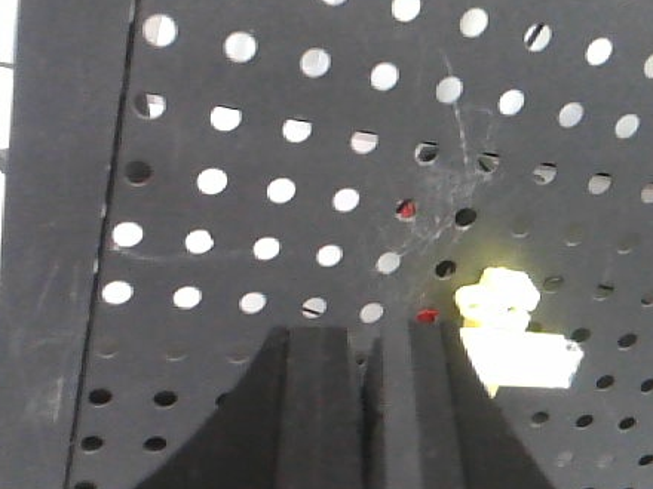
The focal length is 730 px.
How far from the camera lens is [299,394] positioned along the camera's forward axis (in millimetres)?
93

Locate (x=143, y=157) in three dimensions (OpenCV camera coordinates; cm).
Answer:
(-4.0, -1.9, 16.1)

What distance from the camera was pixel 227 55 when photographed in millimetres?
152

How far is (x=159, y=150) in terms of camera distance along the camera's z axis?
161 mm

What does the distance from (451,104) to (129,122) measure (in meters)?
0.072

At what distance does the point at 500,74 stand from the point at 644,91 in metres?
0.038

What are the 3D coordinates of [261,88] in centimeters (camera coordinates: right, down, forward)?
(-1.4, -3.4, 15.7)

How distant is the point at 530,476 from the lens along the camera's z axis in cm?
7.9

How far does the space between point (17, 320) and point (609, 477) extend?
19.3 centimetres

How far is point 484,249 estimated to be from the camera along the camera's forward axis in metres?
0.189

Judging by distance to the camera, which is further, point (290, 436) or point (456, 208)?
point (456, 208)

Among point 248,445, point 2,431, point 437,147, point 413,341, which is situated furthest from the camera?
point 2,431

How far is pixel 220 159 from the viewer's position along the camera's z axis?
16.5 cm

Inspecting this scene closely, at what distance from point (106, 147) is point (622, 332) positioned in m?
0.154

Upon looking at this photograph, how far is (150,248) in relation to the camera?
17.3cm

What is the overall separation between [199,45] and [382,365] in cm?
8.4

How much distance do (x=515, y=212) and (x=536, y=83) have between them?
3.5 cm

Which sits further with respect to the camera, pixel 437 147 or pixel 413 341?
pixel 437 147

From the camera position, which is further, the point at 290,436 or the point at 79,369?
the point at 79,369

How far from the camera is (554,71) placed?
0.543 ft

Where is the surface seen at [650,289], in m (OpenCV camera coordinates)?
(0.093, 0.013, 0.209)

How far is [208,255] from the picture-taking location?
178 mm

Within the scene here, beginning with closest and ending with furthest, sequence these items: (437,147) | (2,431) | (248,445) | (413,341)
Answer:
(248,445) → (413,341) → (437,147) → (2,431)
